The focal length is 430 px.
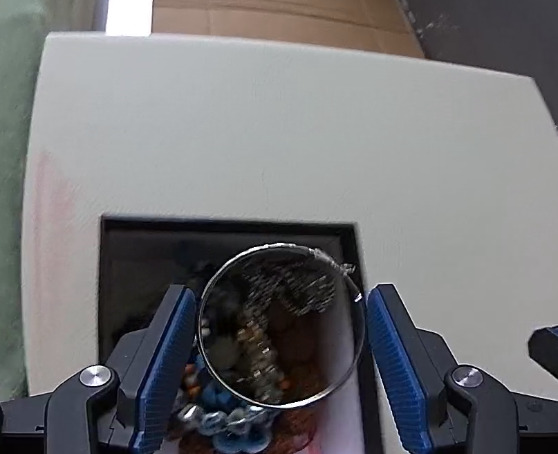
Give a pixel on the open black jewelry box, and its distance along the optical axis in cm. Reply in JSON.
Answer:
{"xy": [233, 230], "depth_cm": 16.5}

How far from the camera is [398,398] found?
88 mm

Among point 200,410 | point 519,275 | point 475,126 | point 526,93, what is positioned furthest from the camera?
point 526,93

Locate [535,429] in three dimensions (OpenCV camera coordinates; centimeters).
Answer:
(5.1, 4.2, 6.7)

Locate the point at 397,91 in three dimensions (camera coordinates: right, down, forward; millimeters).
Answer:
(88, -99, 296)

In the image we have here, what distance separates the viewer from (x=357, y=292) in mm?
170

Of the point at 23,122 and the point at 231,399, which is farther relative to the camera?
the point at 23,122

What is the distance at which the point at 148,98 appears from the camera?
230 mm

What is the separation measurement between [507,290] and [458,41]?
2.711 ft

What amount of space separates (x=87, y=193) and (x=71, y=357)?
0.08 metres

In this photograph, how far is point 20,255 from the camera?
18.4 cm

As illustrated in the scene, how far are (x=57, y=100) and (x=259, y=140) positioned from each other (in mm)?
121

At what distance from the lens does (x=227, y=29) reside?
0.85 meters

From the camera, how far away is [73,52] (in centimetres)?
22.3

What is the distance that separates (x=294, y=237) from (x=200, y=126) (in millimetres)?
100

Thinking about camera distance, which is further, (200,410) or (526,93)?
(526,93)

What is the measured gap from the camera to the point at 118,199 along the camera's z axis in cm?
20.6

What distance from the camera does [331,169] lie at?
9.99 inches

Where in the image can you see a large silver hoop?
[275,404]
